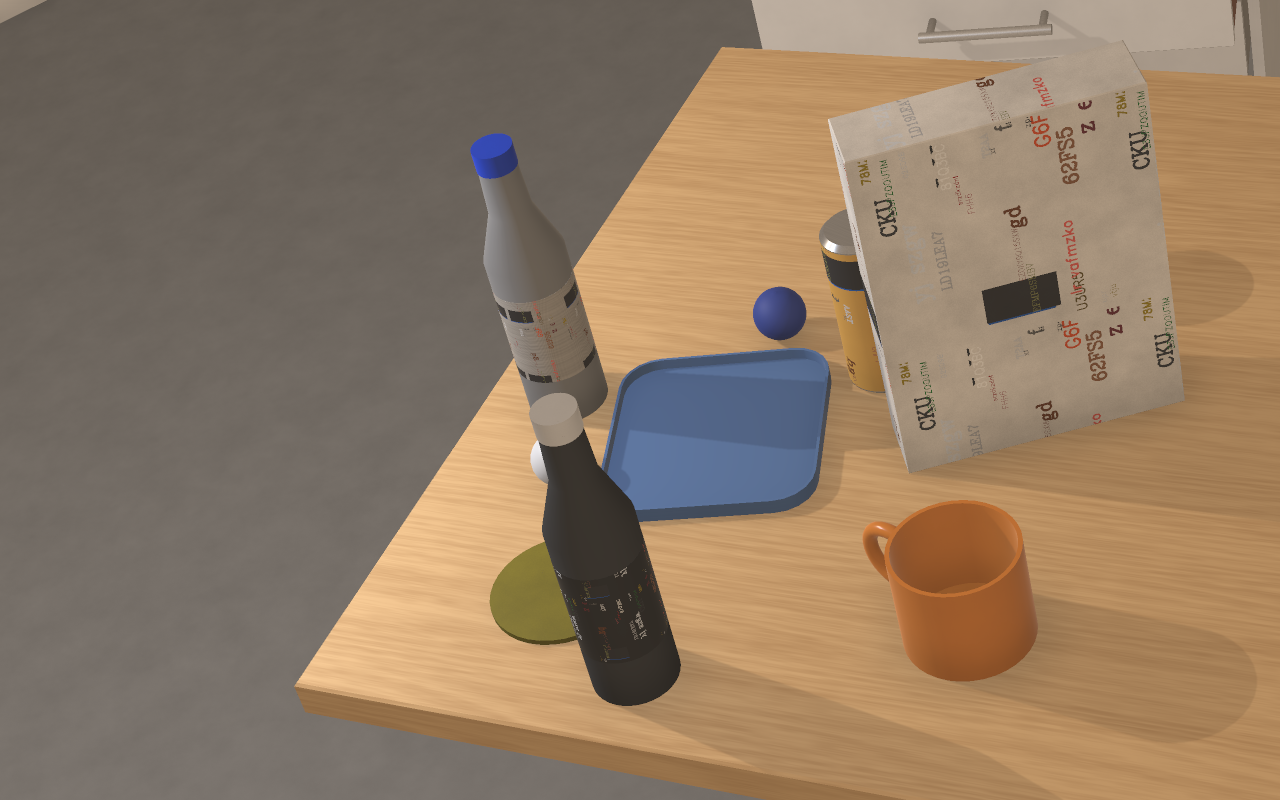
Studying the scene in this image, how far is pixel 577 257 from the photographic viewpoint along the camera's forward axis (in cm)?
327.9

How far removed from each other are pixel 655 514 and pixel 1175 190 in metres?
0.489

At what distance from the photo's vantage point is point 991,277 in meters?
1.748

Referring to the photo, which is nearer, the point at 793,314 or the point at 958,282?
the point at 958,282

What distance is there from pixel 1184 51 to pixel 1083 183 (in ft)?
3.729

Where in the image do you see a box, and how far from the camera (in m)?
(1013, 254), 1.739 m

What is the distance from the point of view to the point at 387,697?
178.7 cm

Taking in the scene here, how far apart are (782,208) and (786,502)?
1.164 ft

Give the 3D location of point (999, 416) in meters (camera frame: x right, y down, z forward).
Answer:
(0.246, 0.011, 1.822)

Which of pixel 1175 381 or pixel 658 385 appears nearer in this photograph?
pixel 1175 381

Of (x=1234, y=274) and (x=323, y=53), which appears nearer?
(x=1234, y=274)

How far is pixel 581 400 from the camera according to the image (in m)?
1.958

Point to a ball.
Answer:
(779,313)

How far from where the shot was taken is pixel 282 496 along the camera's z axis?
3050 millimetres

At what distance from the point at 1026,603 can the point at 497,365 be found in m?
1.542

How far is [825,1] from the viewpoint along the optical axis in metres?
2.719

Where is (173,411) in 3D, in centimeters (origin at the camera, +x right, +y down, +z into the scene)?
(-56.4, 1.4, 322.0)

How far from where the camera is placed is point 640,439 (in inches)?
75.97

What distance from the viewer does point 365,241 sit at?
3.407 meters
